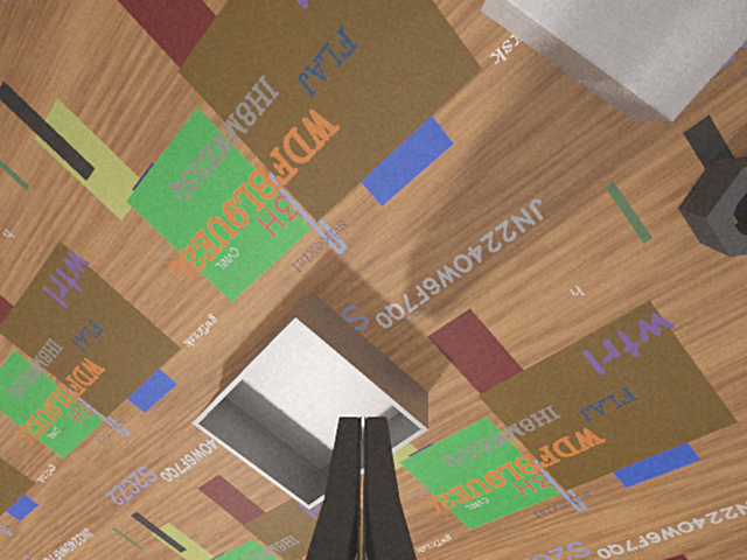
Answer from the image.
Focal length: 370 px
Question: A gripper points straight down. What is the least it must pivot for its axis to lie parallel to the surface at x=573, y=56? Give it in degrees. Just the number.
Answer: 1

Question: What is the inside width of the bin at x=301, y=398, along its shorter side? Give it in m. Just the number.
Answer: 0.06

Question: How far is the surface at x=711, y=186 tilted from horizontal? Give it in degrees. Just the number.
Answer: 90

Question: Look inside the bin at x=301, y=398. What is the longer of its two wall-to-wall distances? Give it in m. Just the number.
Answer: 0.07

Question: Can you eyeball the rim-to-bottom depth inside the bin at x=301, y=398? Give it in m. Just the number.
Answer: 0.02

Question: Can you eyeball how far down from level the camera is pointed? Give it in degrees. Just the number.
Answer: 65

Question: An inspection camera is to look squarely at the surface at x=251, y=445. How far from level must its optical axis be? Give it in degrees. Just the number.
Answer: 0

